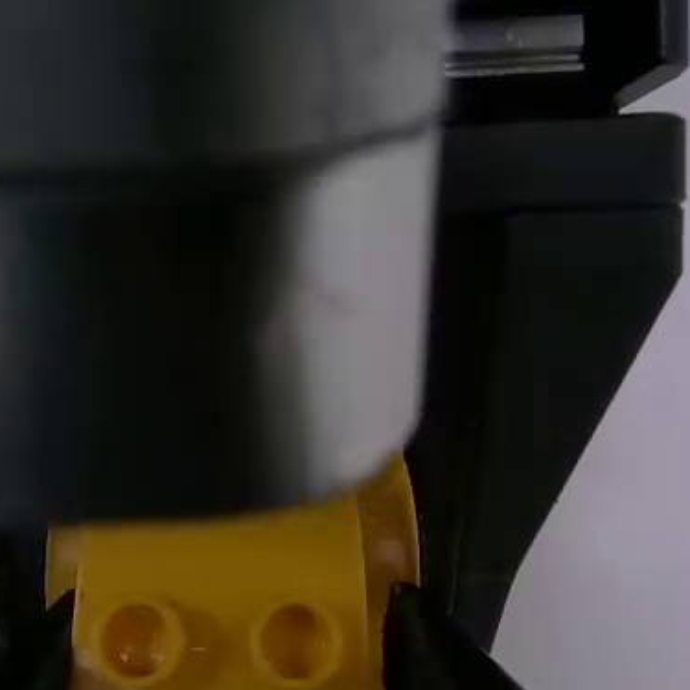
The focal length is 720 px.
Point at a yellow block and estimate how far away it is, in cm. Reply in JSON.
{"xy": [229, 633], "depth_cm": 8.1}
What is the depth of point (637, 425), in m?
0.144
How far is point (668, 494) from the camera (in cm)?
13.8
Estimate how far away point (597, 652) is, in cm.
12.7
